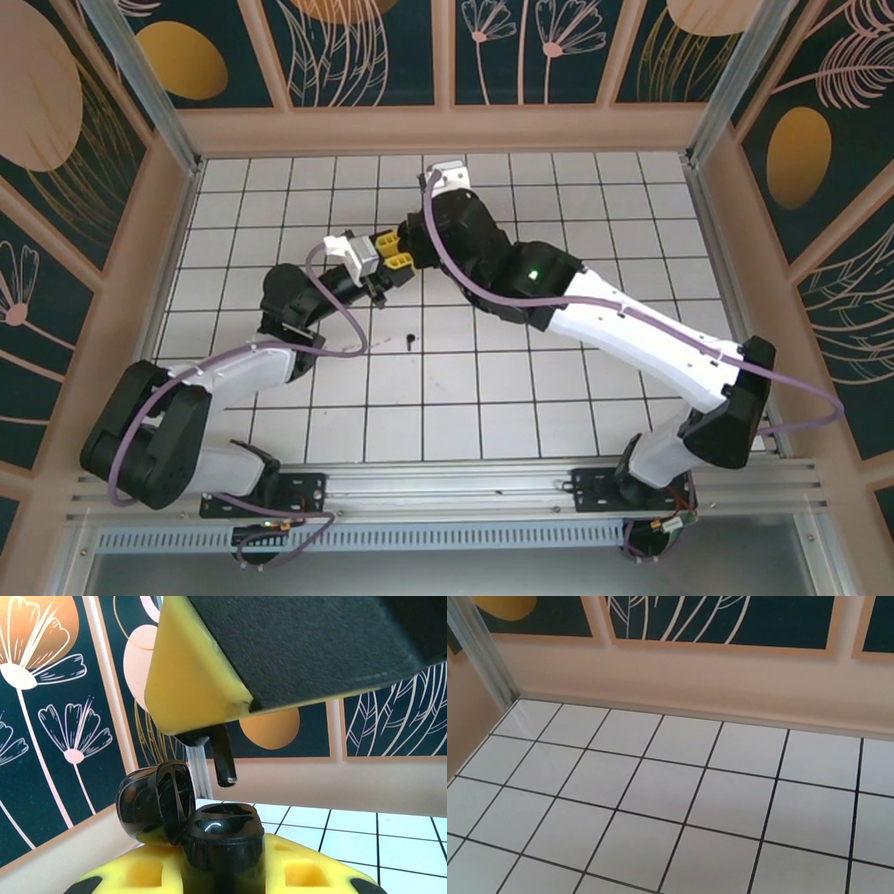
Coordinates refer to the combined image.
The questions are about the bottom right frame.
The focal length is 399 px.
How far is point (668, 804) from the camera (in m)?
0.542
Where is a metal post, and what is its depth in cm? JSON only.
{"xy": [468, 616], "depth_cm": 67.9}
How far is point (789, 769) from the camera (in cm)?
54.4
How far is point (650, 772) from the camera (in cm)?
58.5
